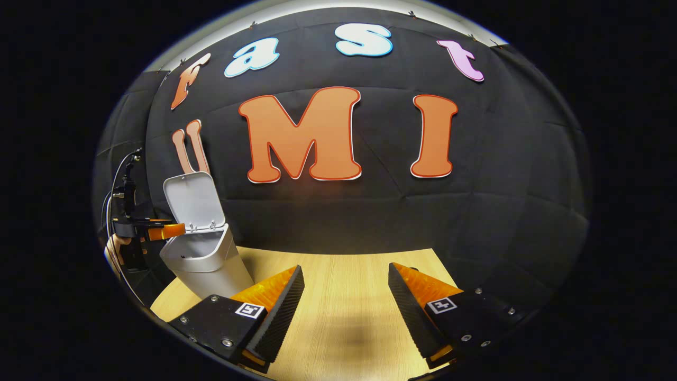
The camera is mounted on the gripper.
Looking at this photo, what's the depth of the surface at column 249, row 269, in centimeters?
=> 63.0 centimeters
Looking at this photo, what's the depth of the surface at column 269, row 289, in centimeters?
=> 9.5 centimeters
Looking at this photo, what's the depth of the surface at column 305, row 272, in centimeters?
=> 63.9 centimeters
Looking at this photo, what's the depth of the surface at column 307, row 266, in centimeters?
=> 67.1 centimeters
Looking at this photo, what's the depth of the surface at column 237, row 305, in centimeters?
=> 6.3 centimeters
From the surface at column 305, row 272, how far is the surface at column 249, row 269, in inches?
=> 10.4 inches
